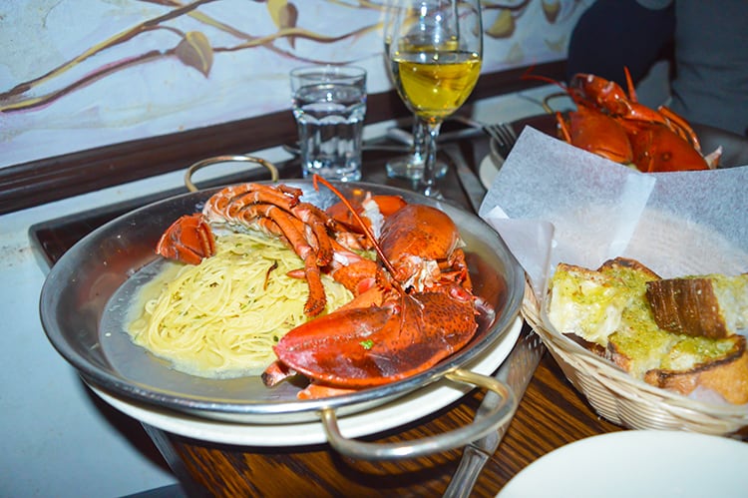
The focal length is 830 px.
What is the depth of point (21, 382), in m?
0.772
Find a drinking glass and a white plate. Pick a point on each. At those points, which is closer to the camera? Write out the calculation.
Drinking glass: pixel (330, 119), depth ≈ 79.5 cm
White plate: pixel (315, 428), depth ≈ 44.5 cm
Compare the depths: 44.5 < 79.5
Closer: white plate
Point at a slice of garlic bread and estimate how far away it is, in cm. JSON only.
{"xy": [585, 302], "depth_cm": 48.8}
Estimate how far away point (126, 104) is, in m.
0.761
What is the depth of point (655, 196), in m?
0.586
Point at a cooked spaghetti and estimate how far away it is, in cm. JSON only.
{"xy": [228, 307], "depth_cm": 59.4}
